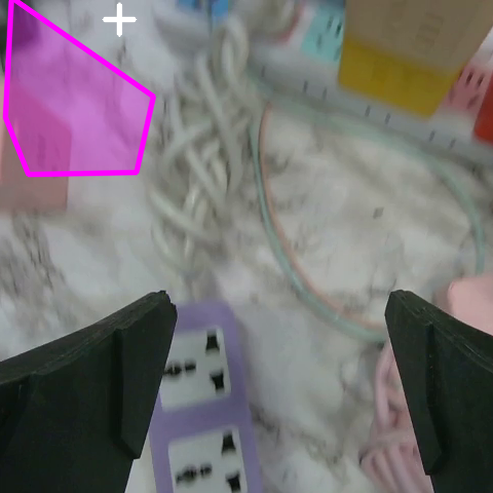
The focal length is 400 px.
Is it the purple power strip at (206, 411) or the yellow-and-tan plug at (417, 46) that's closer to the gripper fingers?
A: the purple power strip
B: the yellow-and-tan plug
A
